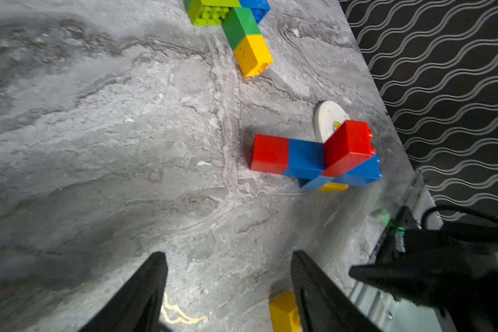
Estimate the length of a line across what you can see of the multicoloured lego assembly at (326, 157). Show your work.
True size ≈ 12.1 cm
Edge pixels: (252, 170), (375, 150)
Size in the image = √((375 - 252)² + (170 - 150)²) = 125 px
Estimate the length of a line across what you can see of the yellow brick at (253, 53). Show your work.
True size ≈ 4.3 cm
Edge pixels: (237, 61), (267, 48)
Size in the image = √((267 - 237)² + (61 - 48)²) = 33 px
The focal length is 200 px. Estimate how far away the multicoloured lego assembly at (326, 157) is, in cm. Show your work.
Depth = focal length × true size / size in the image = 200 × 12.1 / 125 = 19.4 cm
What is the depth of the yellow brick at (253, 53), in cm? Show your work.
Depth = focal length × true size / size in the image = 200 × 4.3 / 33 = 26.1 cm
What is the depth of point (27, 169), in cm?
13.8
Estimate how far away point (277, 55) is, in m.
0.336
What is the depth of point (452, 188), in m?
0.534
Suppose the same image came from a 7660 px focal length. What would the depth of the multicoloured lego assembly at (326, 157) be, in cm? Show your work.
Depth = focal length × true size / size in the image = 7660 × 12.1 / 125 = 741.5 cm
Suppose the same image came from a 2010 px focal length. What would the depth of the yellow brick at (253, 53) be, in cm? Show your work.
Depth = focal length × true size / size in the image = 2010 × 4.3 / 33 = 261.9 cm
